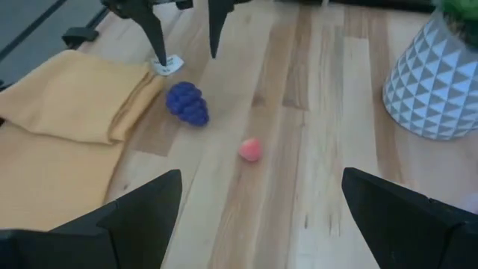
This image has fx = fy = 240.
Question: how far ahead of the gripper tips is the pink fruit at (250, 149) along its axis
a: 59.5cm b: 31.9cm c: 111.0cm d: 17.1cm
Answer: d

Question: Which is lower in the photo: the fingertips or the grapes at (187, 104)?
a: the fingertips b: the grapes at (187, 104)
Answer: a

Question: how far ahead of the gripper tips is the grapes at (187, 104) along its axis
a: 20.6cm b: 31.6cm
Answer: a

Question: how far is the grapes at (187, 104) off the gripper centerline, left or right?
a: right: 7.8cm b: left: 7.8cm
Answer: b

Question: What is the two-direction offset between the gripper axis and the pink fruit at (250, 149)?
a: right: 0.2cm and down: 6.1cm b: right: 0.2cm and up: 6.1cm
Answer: a

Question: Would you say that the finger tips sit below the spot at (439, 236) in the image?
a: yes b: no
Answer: b

